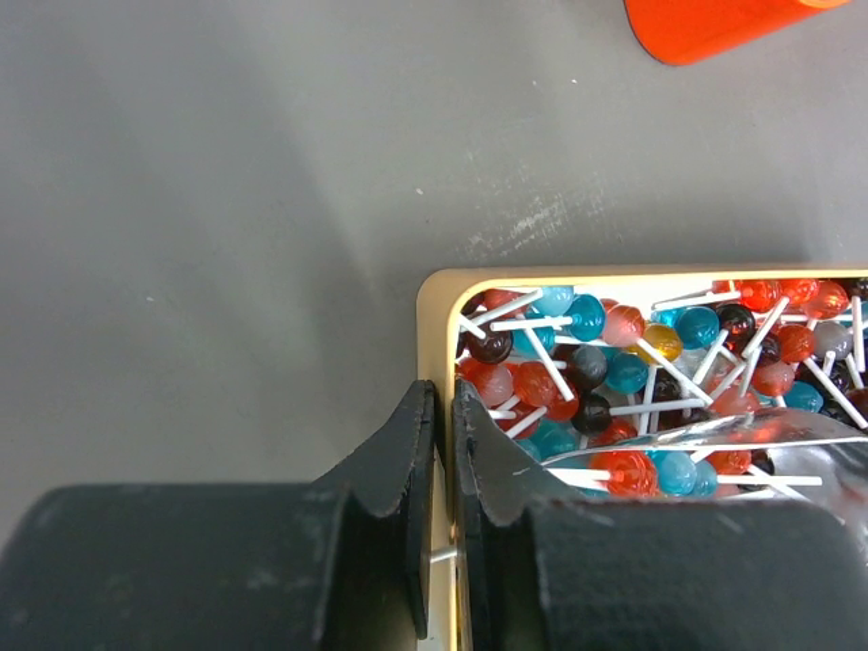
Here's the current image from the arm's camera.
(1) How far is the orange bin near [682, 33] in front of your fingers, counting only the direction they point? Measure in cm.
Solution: 9.7
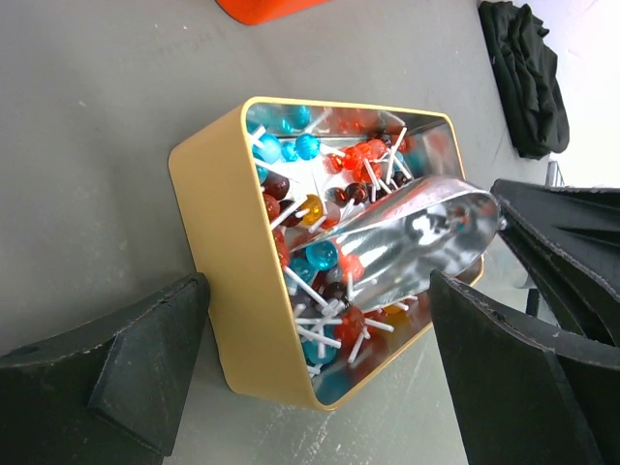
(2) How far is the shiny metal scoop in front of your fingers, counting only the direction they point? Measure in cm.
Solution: 3.0
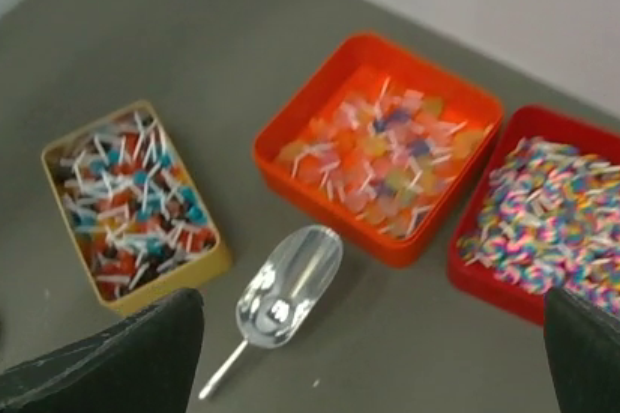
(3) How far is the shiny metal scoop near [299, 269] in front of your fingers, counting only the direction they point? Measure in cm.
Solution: 21.6
